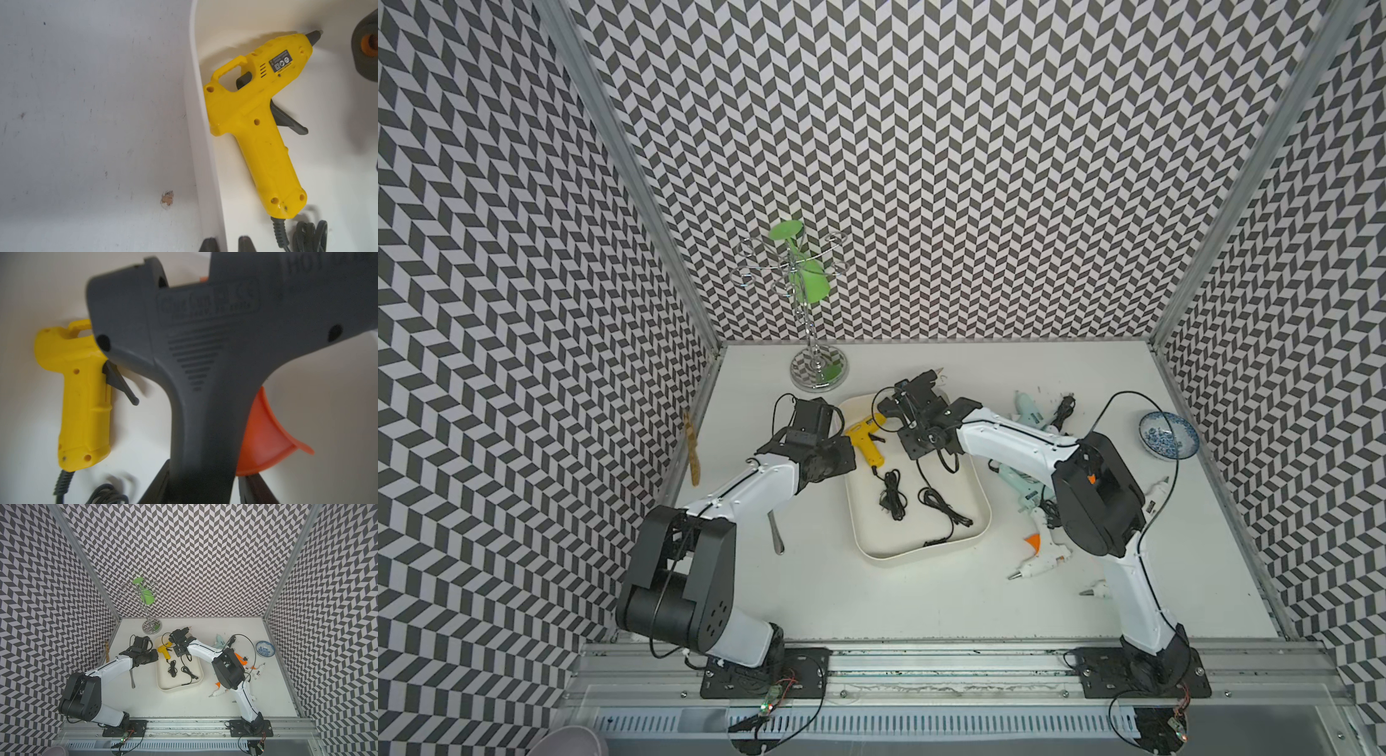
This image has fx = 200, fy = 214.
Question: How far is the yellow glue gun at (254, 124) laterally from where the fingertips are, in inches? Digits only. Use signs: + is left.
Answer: -1.4

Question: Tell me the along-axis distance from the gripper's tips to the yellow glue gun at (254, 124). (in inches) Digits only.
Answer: 2.6

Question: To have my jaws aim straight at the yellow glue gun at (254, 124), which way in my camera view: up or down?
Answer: up

